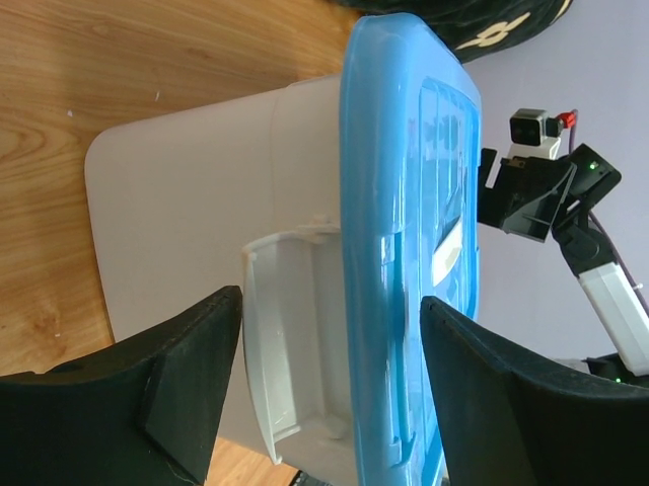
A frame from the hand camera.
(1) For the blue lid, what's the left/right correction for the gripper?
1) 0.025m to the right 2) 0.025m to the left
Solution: 1)
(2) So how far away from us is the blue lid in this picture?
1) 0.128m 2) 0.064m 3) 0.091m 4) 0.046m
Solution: 1)
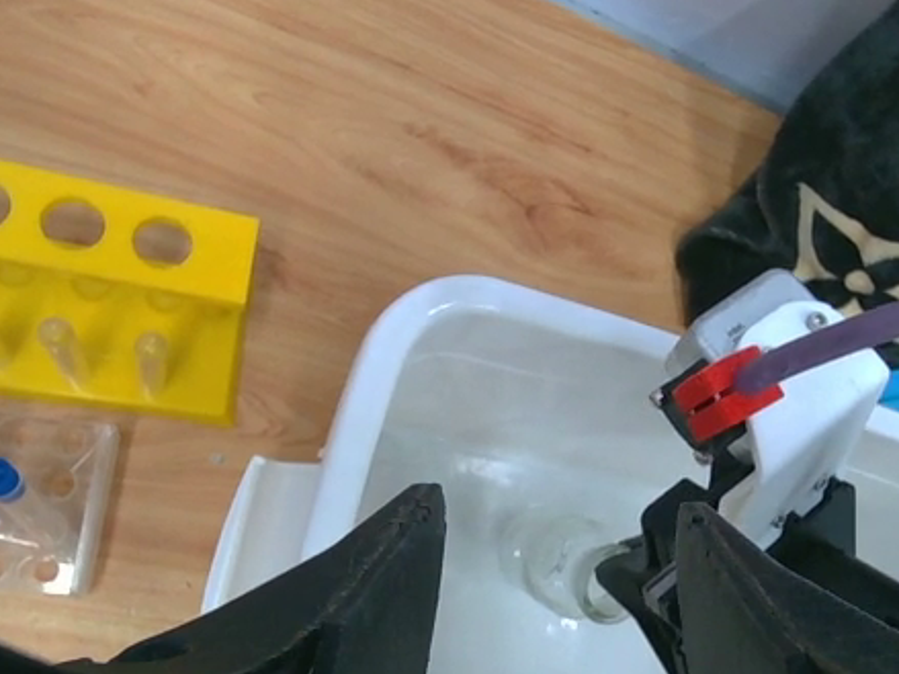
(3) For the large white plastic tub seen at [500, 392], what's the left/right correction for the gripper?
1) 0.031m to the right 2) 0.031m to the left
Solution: 2)
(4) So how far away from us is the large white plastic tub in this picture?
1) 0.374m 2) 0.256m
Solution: 1)
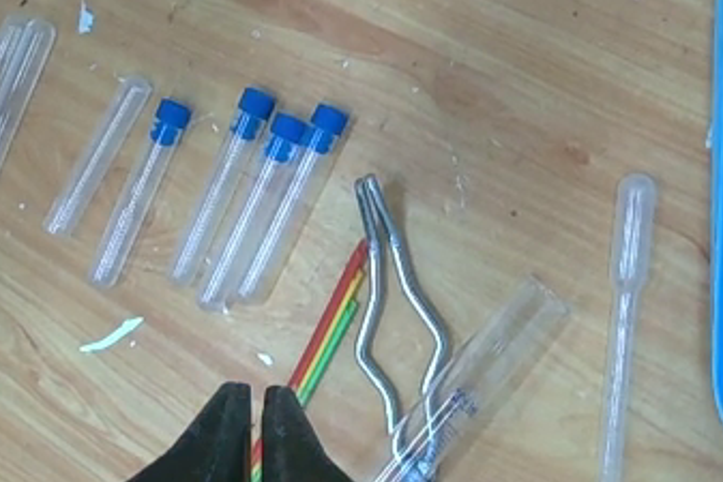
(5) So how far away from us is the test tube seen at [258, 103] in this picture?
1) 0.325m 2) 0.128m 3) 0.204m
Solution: 1)
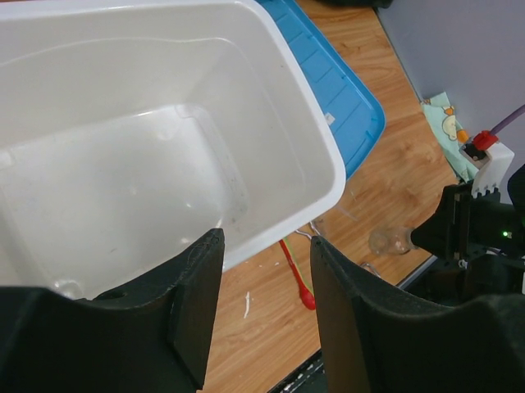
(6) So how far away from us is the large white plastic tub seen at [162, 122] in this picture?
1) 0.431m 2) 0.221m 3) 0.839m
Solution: 1)
